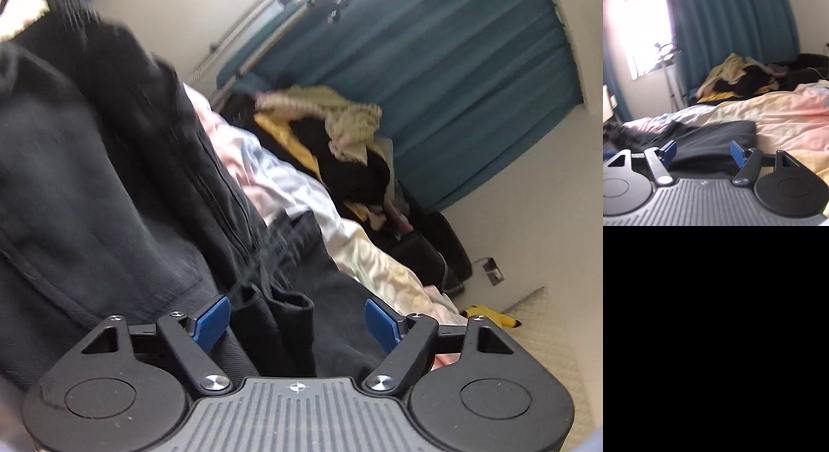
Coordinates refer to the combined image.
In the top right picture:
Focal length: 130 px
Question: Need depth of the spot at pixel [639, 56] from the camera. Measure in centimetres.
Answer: ~146.9 centimetres

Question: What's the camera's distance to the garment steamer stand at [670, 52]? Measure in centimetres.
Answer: ~108.6 centimetres

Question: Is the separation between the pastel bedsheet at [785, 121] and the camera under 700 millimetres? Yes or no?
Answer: yes

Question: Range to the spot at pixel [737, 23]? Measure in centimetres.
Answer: ~124.6 centimetres

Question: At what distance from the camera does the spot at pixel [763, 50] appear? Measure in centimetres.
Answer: ~140.4 centimetres

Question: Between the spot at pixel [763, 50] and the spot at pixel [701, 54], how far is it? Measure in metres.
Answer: ~0.775 metres

